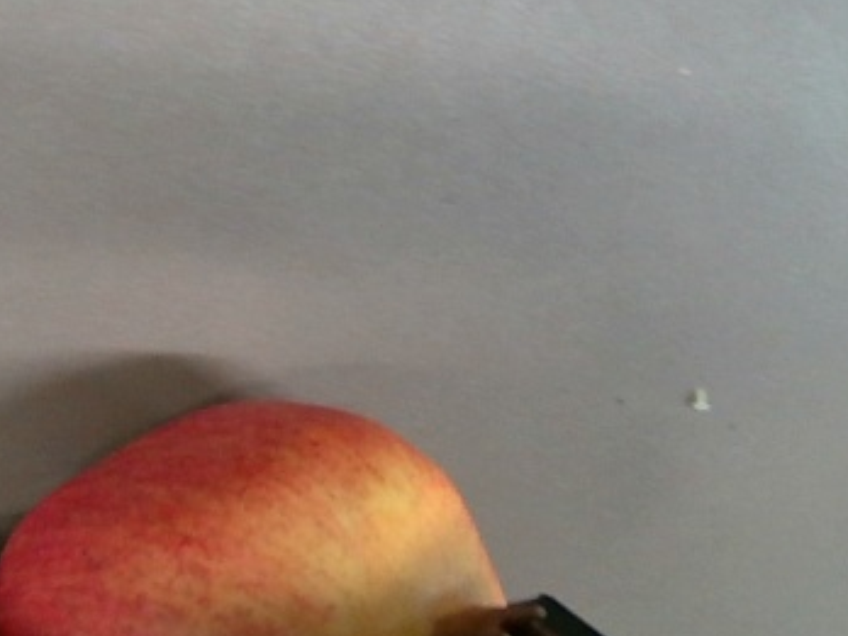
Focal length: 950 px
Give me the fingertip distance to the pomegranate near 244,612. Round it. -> 2 inches
